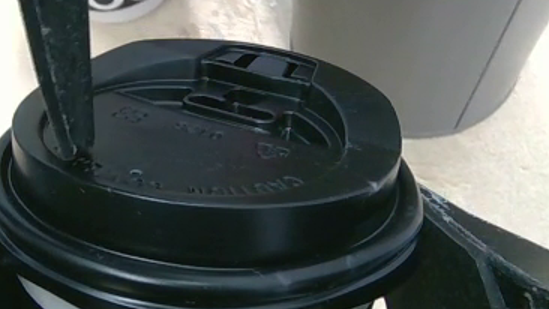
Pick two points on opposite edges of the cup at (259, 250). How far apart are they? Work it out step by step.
Real size ≈ 7.0 cm
Opposite edges: (2, 250), (413, 250)
Size in pixels = 413 − 2 = 411 px
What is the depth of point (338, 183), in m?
0.10
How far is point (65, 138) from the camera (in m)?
0.10
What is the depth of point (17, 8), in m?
0.32
